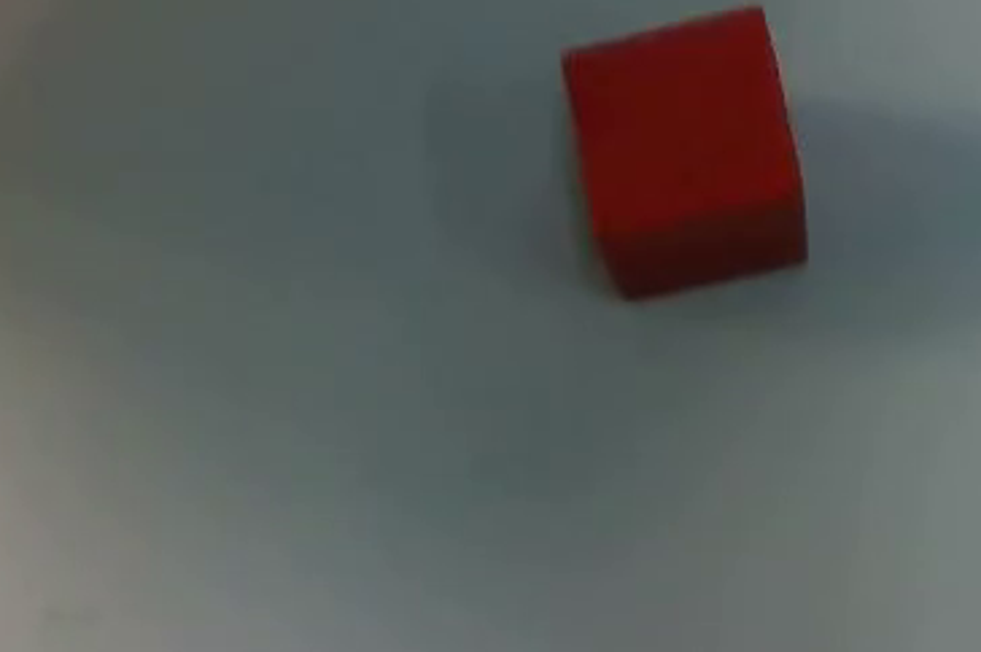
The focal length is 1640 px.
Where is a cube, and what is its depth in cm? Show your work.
Location: (691, 179)
Endpoints: (659, 30), (714, 280)
Apparent span = √((714 − 659)² + (280 − 30)²) = 256 px
True span ≈ 6.2 cm
Distance from the camera = focal length × true span ÷ apparent span = 1640 × 6.2 ÷ 256 = 39.7 cm
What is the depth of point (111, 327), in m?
0.442
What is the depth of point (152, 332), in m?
0.440
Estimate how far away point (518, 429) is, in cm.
41.7
